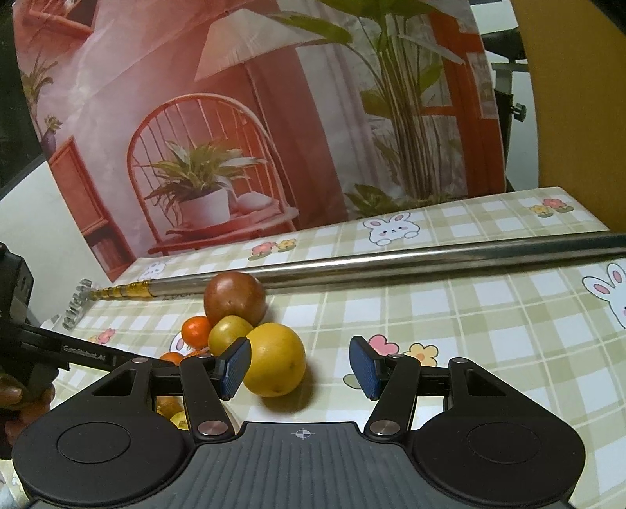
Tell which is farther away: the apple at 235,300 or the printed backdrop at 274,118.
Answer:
The printed backdrop.
